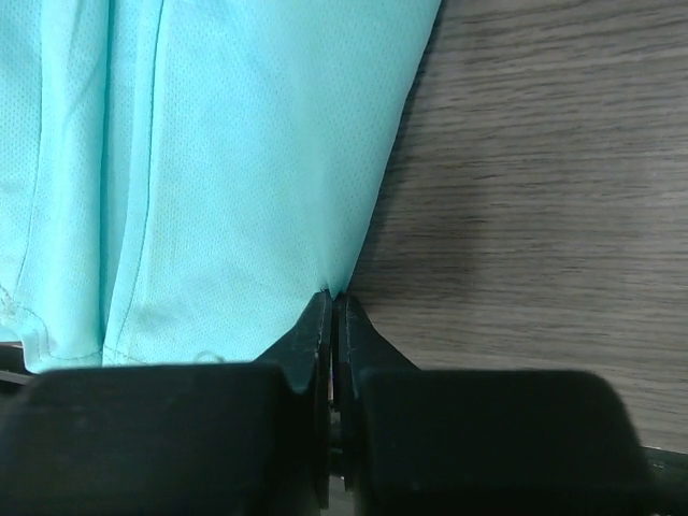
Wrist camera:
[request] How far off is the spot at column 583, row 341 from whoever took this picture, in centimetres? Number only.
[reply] 12.5
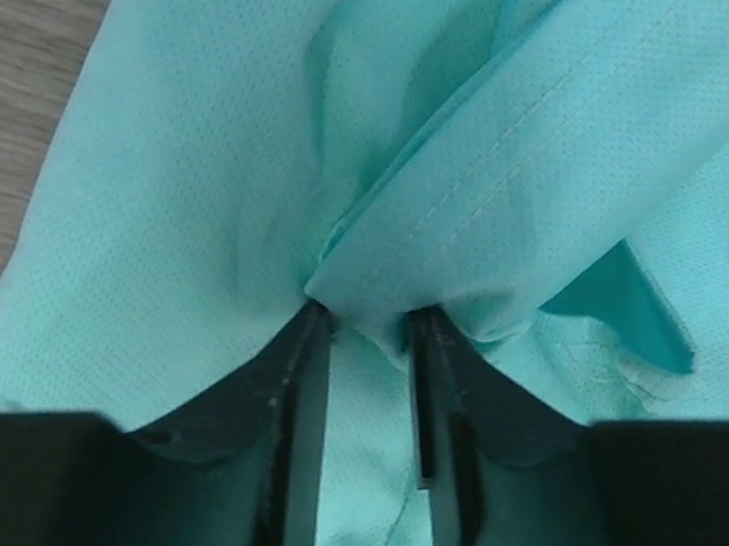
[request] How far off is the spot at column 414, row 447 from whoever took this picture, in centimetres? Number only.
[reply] 15.3
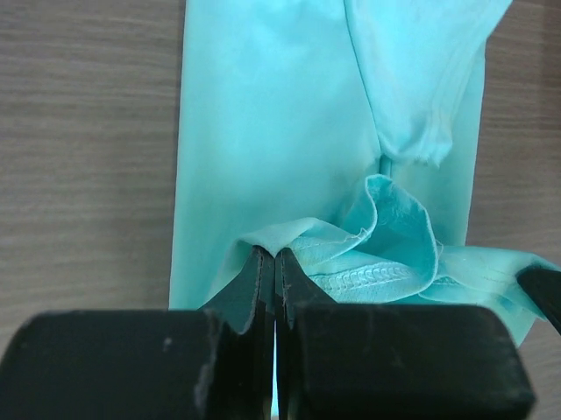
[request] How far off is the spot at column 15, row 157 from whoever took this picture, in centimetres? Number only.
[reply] 18.6
